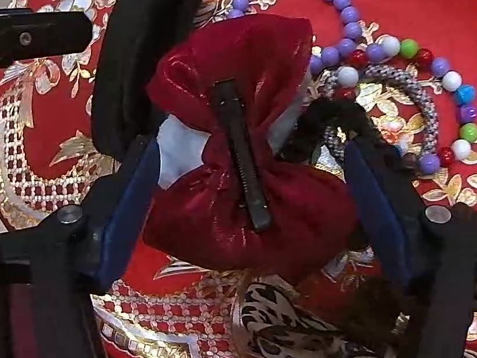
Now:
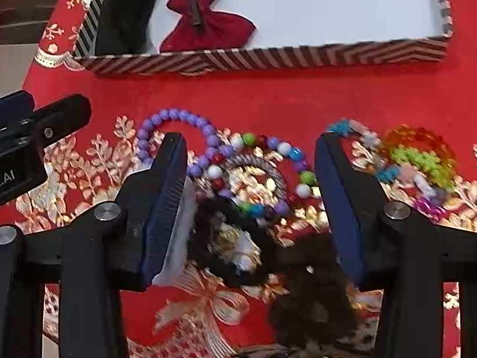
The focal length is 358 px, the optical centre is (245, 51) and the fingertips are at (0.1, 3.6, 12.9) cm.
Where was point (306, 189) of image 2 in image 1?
[466, 149]
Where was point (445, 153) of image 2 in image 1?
out of view
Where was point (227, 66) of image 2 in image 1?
out of view
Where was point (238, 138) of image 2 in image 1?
[393, 40]
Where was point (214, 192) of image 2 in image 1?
[338, 99]
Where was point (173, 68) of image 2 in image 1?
out of view
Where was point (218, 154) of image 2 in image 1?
[359, 53]
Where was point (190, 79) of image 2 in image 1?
out of view
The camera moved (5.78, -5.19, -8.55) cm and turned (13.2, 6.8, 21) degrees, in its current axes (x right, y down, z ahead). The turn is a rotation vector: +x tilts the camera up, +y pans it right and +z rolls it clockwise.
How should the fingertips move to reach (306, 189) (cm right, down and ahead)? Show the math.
Match in image 1: (466, 149)
Lens distortion: too large to triangulate
Depth by eye ≈ 21.8 cm
Right of the camera ≈ 4.0 cm
Down from the camera ≈ 9.0 cm
From the fingertips = (right, down, depth) − fingertips = (4.0, 9.0, 21.8) − (0.1, 3.6, 12.9) = (3.9, 5.4, 8.9) cm
Would closing now pinch that exact spot? no
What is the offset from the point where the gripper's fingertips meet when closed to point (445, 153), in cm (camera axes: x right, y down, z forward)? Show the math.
Match in image 1: out of view, so can't triangulate
Depth by eye ≈ 19.7 cm
Right of the camera ≈ 12.8 cm
Down from the camera ≈ 6.5 cm
From the fingertips = (right, down, depth) − fingertips = (12.8, 6.5, 19.7) − (0.1, 3.6, 12.9) = (12.7, 2.9, 6.8) cm
Would closing now pinch that exact spot? no
